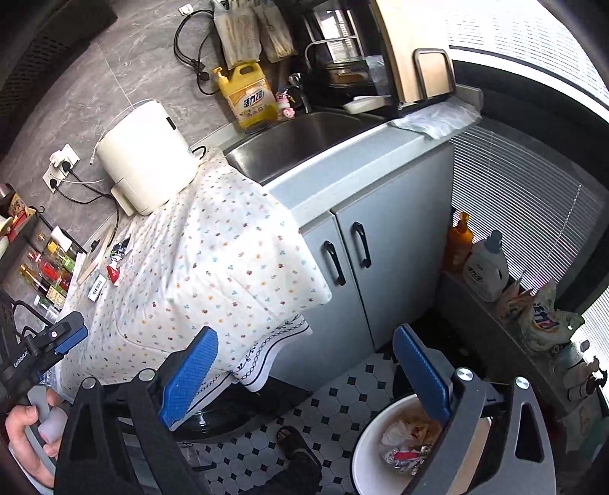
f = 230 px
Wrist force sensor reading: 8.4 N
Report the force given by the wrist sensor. 8.4 N
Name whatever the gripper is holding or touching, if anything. Nothing; the jaws are open.
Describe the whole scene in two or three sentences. A kitchen counter with a metal sink and grey cabinets with black handles runs beside a window with blinds. To the left, a white appliance sits on a patterned cloth near a rack of bottles, and a yellow jug stands by the sink. Below, a white bin with rubbish in it stands on a black and white patterned floor.
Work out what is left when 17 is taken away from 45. Taking 17 away from 45 leaves 28.
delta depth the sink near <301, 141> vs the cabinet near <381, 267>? 0.122 meters.
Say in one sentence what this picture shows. It shows a small kitchen corner with a sink, grey cabinets and a cloth-covered surface, with gripper jaws with blue pads in the foreground.
